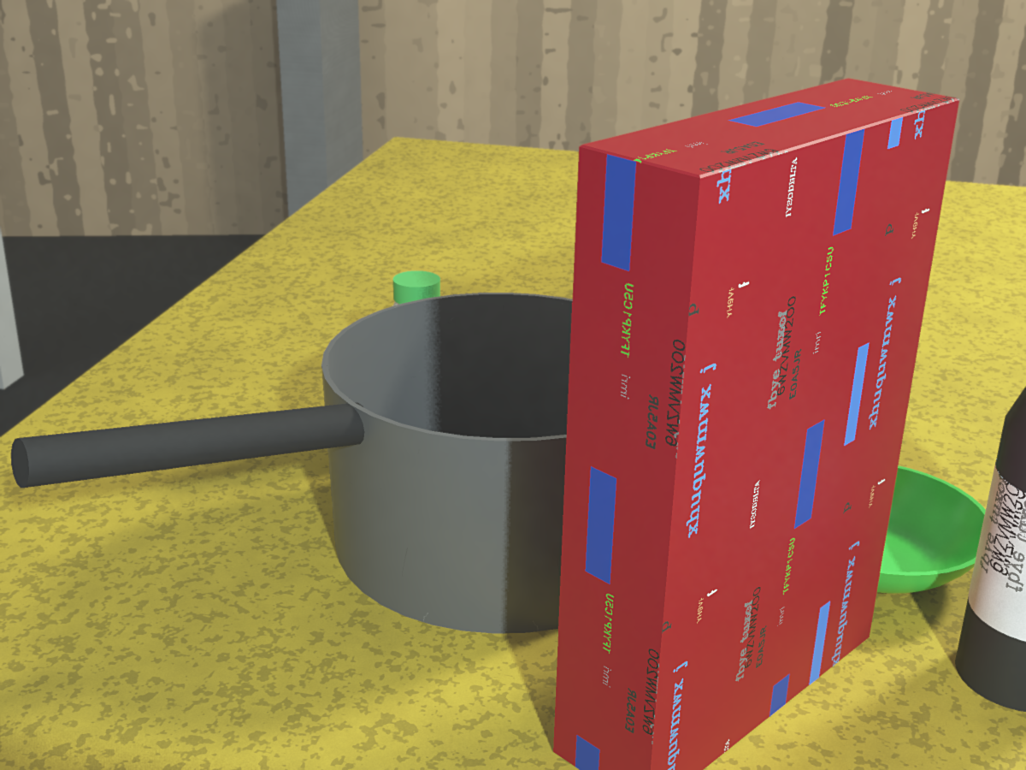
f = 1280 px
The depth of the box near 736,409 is 498 millimeters.
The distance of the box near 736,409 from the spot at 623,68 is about 3230 millimeters.
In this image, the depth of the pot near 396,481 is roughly 645 millimeters.
